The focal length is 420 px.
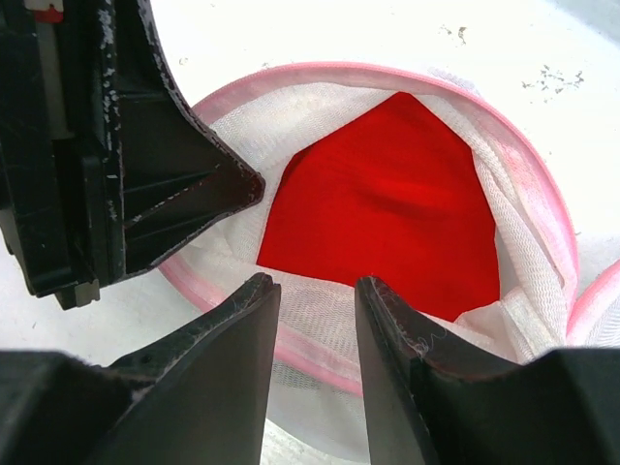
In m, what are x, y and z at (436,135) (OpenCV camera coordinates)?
(0.061, -0.047, 0.201)

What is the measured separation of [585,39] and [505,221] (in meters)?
0.180

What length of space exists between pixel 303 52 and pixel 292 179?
0.119 metres

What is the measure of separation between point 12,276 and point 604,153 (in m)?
0.381

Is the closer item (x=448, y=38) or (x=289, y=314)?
(x=289, y=314)

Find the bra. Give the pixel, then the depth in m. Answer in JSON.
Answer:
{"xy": [390, 209], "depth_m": 0.211}

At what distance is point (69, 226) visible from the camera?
127 mm

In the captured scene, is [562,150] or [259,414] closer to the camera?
[259,414]

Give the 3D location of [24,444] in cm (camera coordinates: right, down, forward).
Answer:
(-2.1, 1.5, 3.1)

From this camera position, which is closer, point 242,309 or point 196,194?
point 242,309

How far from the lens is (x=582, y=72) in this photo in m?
0.259

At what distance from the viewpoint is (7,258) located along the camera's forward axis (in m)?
0.281

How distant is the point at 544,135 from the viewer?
0.830 ft

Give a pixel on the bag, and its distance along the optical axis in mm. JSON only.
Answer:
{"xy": [526, 204], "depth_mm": 168}

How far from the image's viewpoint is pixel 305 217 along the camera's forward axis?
0.708 feet

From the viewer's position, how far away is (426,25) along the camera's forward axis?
279mm

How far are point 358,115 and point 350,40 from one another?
0.114 metres

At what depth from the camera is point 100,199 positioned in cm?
12.2

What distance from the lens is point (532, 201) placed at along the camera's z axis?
16.7 cm
